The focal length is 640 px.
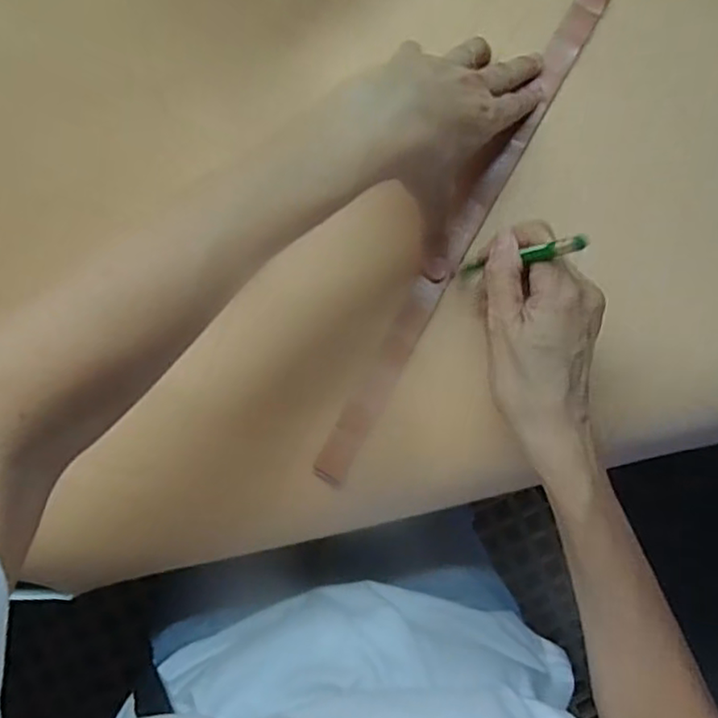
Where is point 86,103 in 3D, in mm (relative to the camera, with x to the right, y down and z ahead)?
(-150, -140, 382)

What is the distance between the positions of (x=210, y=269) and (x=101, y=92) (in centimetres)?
18.1

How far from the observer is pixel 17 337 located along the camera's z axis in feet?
0.79

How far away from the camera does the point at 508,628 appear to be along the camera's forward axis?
47.9 cm

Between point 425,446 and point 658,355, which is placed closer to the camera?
point 425,446

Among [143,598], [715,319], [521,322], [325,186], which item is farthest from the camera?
[143,598]

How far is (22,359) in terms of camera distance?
0.775ft

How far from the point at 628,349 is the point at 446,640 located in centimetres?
28.1

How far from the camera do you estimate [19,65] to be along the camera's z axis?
14.36 inches

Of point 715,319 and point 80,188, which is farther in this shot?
point 715,319

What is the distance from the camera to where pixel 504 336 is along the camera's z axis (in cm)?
33.4

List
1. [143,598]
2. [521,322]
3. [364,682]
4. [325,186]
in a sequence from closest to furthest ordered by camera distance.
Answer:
[325,186], [521,322], [364,682], [143,598]

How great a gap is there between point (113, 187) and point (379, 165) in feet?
0.59

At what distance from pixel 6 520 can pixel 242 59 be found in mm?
301

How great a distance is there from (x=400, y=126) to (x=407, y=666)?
1.047 ft

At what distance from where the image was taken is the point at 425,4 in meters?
0.43

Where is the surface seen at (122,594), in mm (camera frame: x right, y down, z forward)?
(-390, 391, 1055)

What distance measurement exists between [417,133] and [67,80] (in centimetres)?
20.2

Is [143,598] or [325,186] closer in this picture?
[325,186]

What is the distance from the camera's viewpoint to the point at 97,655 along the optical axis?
102.4cm

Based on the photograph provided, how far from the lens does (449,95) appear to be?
0.33m

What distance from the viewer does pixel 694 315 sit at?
506 millimetres

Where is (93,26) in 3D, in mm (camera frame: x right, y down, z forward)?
(-141, -177, 374)
